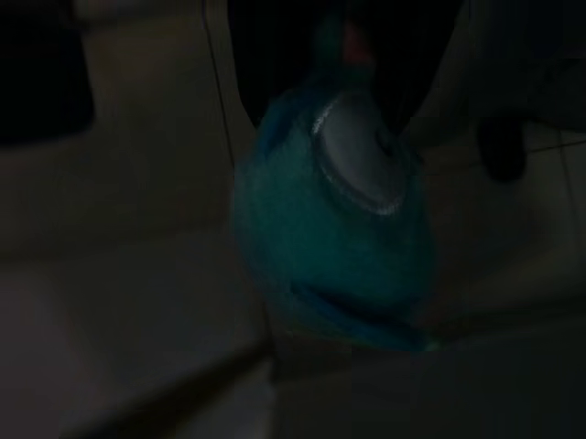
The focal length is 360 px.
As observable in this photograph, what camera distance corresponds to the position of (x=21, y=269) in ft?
2.171

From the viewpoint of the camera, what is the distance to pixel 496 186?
64.0 cm

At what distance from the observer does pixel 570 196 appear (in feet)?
2.091

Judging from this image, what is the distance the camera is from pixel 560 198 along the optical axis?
0.638m

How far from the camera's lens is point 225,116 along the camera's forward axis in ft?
2.112

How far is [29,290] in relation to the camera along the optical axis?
25.97 inches

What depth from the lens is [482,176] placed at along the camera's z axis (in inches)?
25.15

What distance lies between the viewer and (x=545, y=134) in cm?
63.4
